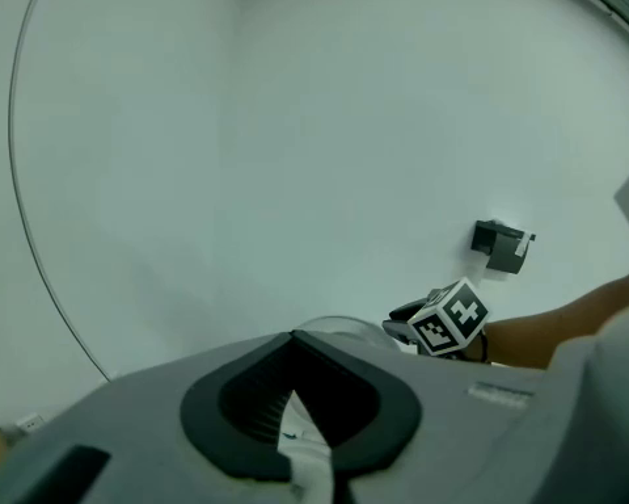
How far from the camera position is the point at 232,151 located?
718mm

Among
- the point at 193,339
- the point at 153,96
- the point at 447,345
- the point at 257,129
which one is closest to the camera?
the point at 447,345

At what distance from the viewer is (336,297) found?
750 millimetres

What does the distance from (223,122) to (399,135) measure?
2.313ft

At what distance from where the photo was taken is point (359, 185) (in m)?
0.640

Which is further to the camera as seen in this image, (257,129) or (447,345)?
(257,129)

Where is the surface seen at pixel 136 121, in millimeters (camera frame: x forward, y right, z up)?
(364, -504, 382)

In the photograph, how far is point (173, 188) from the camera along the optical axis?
22.34 inches

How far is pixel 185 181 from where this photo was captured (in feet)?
1.996

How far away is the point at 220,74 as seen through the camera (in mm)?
599

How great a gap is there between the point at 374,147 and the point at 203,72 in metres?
0.716

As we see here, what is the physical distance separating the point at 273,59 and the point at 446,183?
2.628ft

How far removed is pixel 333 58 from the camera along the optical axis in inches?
21.37

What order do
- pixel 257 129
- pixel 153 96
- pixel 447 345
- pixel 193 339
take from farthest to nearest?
1. pixel 193 339
2. pixel 257 129
3. pixel 153 96
4. pixel 447 345

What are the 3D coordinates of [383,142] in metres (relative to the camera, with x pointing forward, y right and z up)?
(0.589, 0.234, 0.352)

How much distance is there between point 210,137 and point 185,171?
0.651 ft

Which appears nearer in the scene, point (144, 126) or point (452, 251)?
point (144, 126)

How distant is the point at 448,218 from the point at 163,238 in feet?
3.181

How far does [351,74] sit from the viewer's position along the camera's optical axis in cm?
54.8

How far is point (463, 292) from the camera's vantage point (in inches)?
8.99

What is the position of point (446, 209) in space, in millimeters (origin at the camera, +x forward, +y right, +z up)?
(589, 429, 131)

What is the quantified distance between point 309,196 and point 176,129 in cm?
53.7

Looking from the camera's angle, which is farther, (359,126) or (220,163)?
(220,163)
